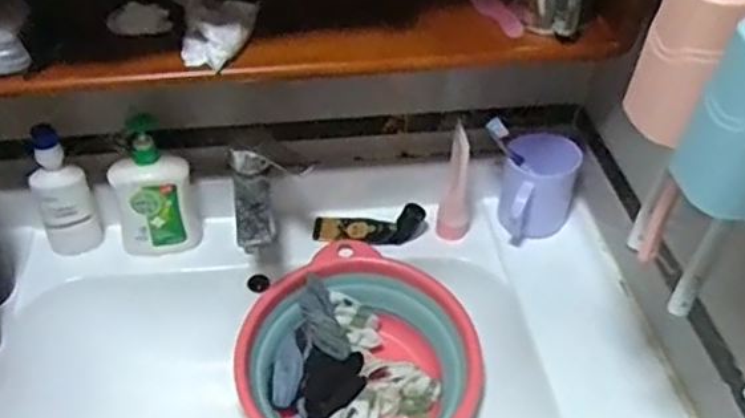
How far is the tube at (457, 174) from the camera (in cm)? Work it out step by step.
Opposite edges: (463, 125), (447, 241)
Real size ≈ 14.1 cm
Size in pixels = sqrt((463 - 447)^2 + (241 - 125)^2) = 117 px
Focal length ≈ 740 px
Depth = focal length * real size / size in pixels = 740 * 14.1 / 117 = 89.2 cm
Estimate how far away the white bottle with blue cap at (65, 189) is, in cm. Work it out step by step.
Opposite edges: (37, 123), (83, 253)
Real size ≈ 16.9 cm
Size in pixels = sqrt((83 - 37)^2 + (253 - 123)^2) = 138 px
Depth = focal length * real size / size in pixels = 740 * 16.9 / 138 = 90.6 cm
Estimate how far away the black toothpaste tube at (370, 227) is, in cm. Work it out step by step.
Opposite edges: (312, 237), (426, 220)
Real size ≈ 14.5 cm
Size in pixels = sqrt((426 - 312)^2 + (237 - 220)^2) = 115 px
Depth = focal length * real size / size in pixels = 740 * 14.5 / 115 = 93.3 cm
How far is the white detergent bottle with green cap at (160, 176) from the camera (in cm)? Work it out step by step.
Opposite edges: (136, 115), (166, 254)
Real size ≈ 17.5 cm
Size in pixels = sqrt((166 - 136)^2 + (254 - 115)^2) = 142 px
Depth = focal length * real size / size in pixels = 740 * 17.5 / 142 = 91.2 cm
